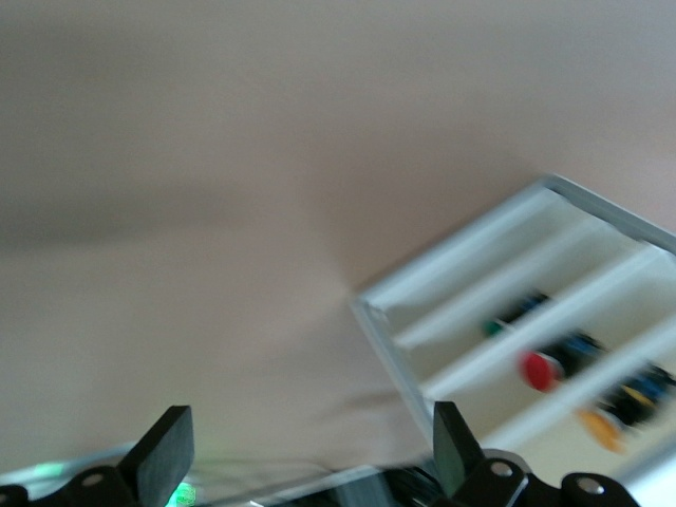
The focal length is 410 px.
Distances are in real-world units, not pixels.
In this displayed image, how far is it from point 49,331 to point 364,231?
326 millimetres

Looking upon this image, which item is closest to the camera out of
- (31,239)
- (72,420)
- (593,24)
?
(31,239)

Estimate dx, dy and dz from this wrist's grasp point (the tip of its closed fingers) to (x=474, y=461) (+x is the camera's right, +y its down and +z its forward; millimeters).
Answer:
(47, -6, -52)

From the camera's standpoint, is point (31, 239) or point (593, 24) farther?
point (593, 24)

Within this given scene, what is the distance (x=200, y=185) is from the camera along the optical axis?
0.356 m

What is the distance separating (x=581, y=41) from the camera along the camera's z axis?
40.4cm

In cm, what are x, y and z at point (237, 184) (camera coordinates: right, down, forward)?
(-9.4, -6.6, 36.8)

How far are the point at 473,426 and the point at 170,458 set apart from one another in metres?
0.309

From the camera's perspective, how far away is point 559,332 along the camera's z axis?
0.394m

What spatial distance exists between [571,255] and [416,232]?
166 millimetres

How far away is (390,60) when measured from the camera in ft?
1.150

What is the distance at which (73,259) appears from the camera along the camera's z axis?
35.5 cm

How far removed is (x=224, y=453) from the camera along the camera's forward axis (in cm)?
59.7

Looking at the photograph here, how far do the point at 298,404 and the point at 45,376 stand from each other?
308 millimetres

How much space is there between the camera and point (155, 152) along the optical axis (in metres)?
0.329

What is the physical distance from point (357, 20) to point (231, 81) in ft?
0.364

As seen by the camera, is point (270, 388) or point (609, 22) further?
point (270, 388)

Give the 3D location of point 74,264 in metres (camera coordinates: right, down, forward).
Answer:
(-0.235, 0.006, 0.358)

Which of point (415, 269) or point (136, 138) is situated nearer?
point (136, 138)

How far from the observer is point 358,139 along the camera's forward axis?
1.258ft

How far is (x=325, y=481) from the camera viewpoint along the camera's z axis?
0.676 meters

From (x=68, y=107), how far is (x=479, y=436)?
420 millimetres

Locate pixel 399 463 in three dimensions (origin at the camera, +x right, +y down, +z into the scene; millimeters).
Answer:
(113, 395, 784)

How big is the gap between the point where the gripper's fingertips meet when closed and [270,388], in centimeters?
40.8

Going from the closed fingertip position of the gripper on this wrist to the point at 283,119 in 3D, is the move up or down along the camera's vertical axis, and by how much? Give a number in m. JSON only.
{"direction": "up", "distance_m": 0.180}

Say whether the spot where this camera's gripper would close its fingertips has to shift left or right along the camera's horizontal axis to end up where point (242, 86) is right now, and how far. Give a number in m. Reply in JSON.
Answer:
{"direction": "left", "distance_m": 0.068}

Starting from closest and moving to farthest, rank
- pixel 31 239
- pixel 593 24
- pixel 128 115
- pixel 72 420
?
1. pixel 128 115
2. pixel 31 239
3. pixel 593 24
4. pixel 72 420
